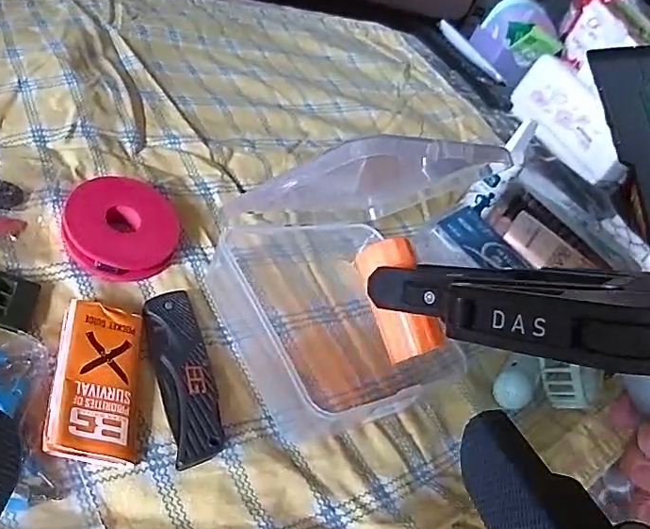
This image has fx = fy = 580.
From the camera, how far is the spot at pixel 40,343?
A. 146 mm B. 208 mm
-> B
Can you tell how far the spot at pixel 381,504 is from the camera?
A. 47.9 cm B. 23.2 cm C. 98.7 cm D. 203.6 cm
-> B
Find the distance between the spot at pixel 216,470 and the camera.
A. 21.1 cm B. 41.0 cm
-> A
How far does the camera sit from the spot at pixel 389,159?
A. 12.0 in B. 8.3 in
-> B
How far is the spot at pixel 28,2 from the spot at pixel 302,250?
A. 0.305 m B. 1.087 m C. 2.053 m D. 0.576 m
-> A
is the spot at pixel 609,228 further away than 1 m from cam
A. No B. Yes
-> A
